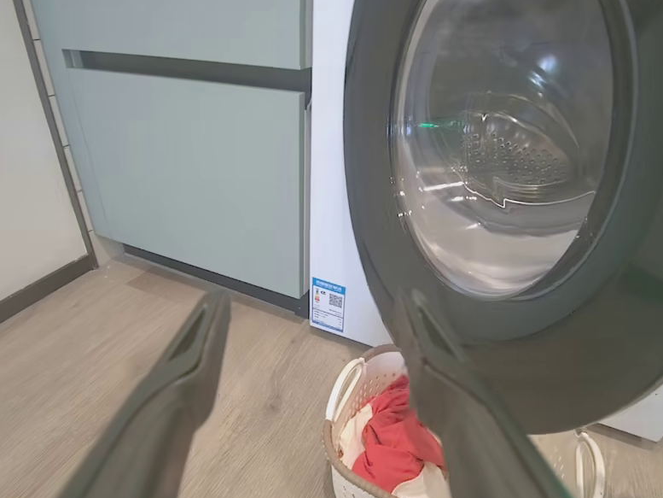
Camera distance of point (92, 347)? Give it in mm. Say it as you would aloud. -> eight hundred thirty-three millimetres
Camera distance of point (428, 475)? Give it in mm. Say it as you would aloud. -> five hundred twenty-nine millimetres
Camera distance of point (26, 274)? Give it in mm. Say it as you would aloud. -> nine hundred twenty-two millimetres
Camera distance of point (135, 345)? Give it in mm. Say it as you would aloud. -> eight hundred thirty-nine millimetres
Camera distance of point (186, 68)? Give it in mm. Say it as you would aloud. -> six hundred seventy-eight millimetres
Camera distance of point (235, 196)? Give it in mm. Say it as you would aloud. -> seven hundred sixty-seven millimetres
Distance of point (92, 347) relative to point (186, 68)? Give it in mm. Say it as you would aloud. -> five hundred sixty-nine millimetres
